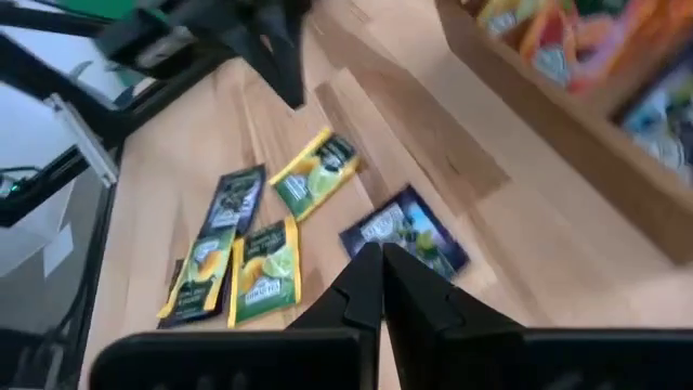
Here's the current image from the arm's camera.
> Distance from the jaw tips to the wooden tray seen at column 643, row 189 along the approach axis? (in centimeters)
5.2 centimeters
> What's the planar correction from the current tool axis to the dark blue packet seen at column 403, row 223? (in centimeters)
right 2.4 centimeters, then down 4.7 centimeters
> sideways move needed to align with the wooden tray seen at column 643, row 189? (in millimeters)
right 120 millimeters
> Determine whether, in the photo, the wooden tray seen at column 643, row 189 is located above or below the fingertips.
above
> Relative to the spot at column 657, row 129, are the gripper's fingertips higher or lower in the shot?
lower
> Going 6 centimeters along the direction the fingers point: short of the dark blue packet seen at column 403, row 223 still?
yes
